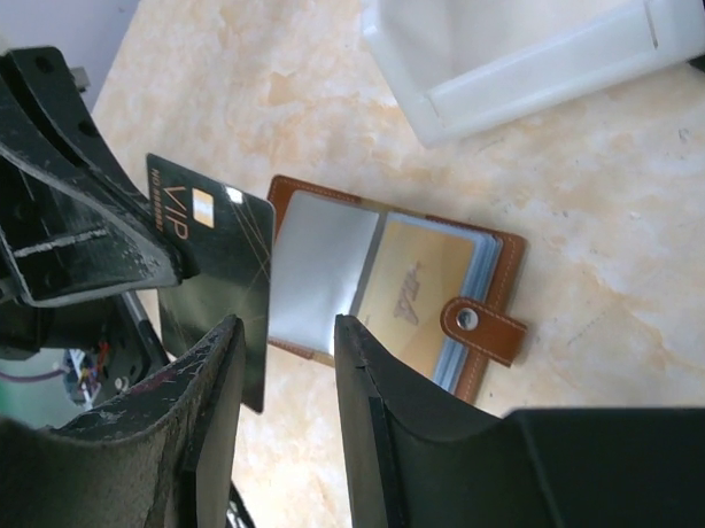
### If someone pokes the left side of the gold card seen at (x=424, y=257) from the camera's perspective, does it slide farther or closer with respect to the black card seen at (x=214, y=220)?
farther

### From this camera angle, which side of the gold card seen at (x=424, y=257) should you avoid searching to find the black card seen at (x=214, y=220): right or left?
right

